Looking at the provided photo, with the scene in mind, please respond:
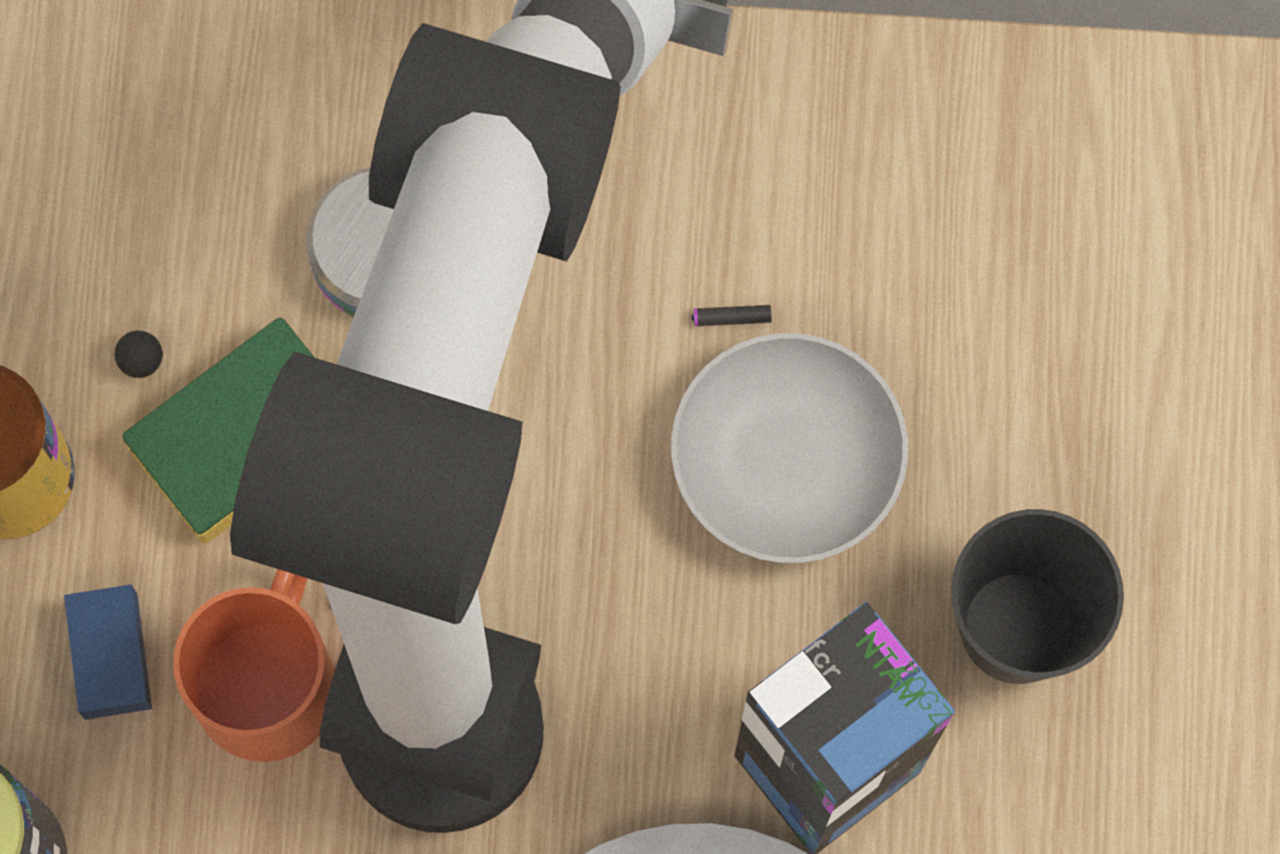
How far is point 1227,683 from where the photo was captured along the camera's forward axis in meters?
1.872

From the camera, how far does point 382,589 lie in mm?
1314

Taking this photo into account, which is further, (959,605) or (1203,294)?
(1203,294)

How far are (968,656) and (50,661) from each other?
0.508m

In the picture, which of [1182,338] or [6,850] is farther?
[1182,338]

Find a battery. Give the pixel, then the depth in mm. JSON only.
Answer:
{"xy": [732, 315], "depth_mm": 1913}

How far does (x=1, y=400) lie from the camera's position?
1795 millimetres

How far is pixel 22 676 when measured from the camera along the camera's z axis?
186.9cm

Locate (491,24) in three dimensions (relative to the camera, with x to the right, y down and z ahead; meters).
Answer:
(-0.086, -0.234, 1.968)

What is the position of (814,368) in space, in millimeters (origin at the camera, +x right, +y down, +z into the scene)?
(98, -33, 1899)

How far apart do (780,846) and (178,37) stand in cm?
58.5

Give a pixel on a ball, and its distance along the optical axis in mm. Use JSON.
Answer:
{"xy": [138, 354], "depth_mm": 1888}

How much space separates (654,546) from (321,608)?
0.618ft

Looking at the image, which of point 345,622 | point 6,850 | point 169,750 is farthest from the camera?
point 169,750

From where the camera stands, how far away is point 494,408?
1.909 metres

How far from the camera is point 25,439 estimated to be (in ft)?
5.871

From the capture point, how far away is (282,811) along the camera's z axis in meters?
1.851

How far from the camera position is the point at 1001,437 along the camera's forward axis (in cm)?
190.7

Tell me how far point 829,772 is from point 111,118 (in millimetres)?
604
